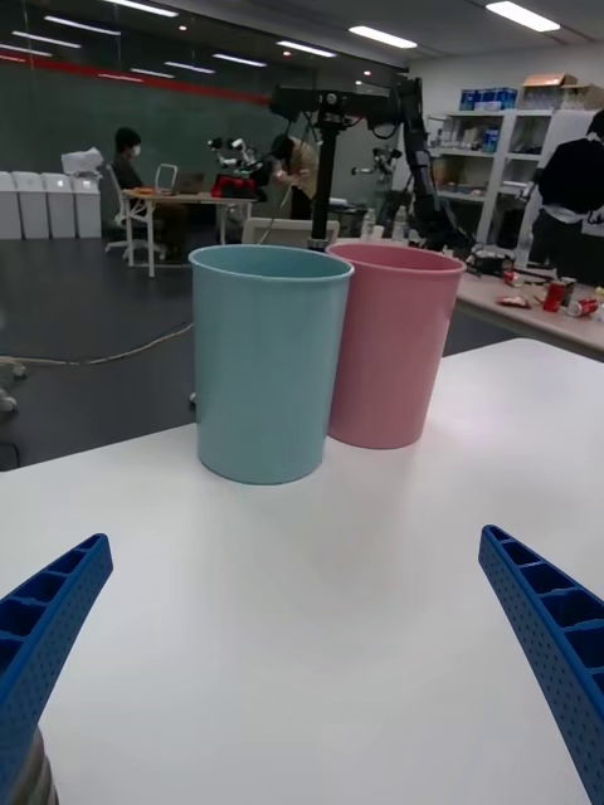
Between the pink bin near (x=397, y=320) and the image centre, which has the smaller pixel x-coordinate, the object or the centre? Answer: The centre
Is it true that the pink bin near (x=397, y=320) is anywhere but the left half of the image? Answer: Yes
